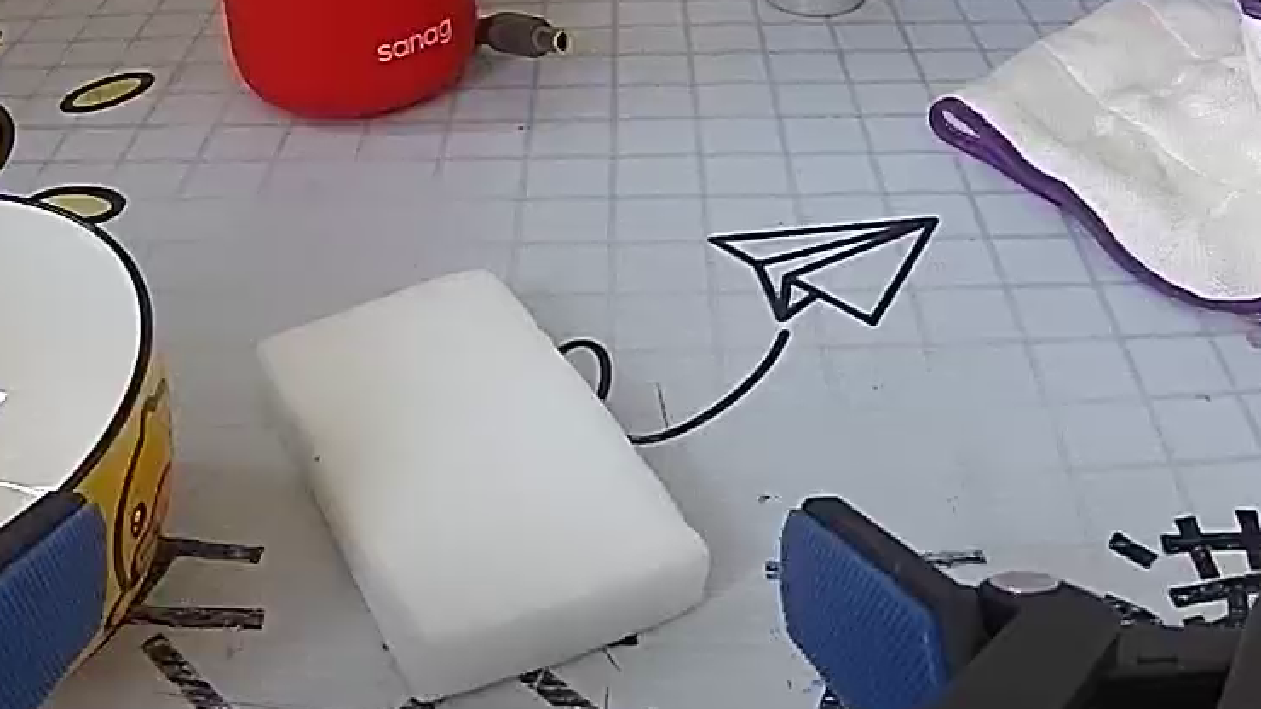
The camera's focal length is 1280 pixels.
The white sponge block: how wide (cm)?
5.9

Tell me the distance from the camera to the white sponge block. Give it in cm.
23.3

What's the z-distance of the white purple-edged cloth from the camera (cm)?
31.9

